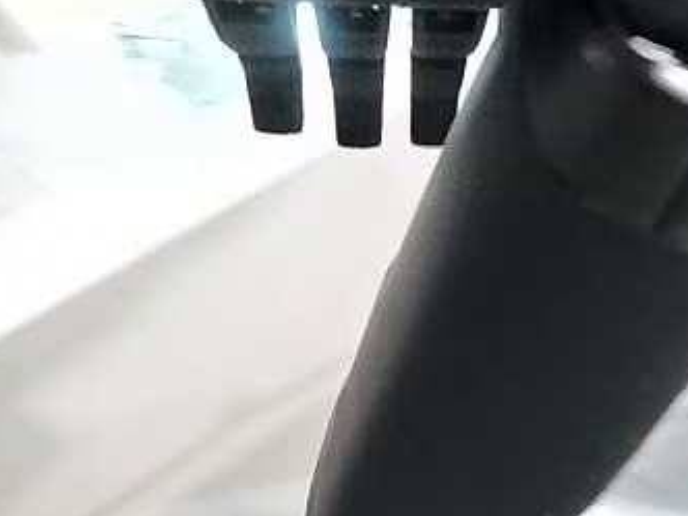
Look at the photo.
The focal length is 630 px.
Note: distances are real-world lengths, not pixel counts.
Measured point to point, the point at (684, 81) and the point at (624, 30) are 0.008 m apart.
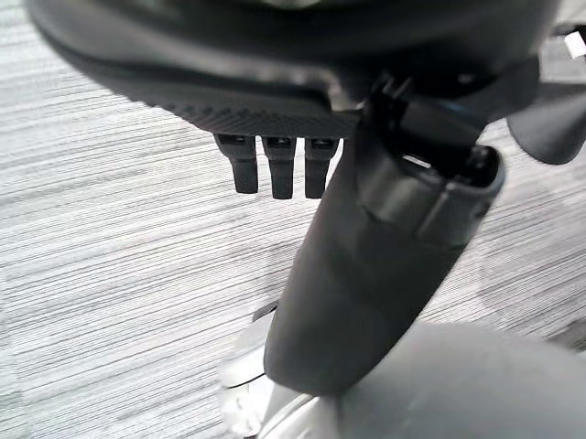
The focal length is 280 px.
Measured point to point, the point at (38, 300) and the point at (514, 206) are 1.007 m apart.
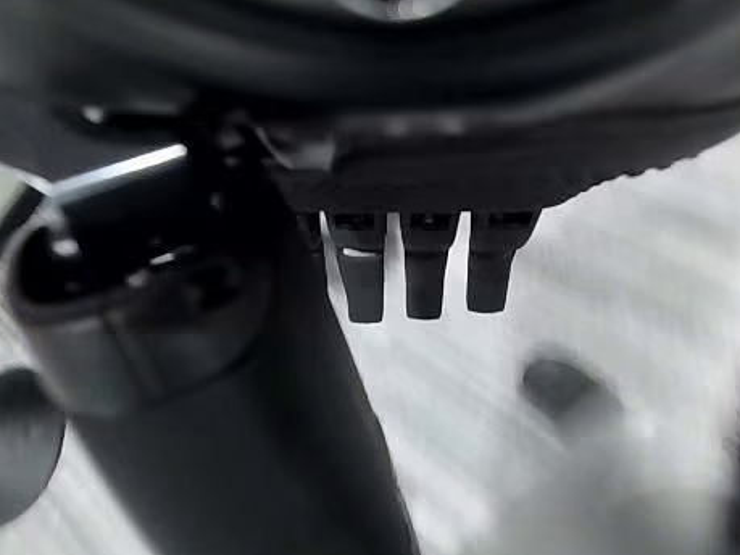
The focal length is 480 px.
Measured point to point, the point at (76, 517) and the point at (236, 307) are 0.901 m apart.
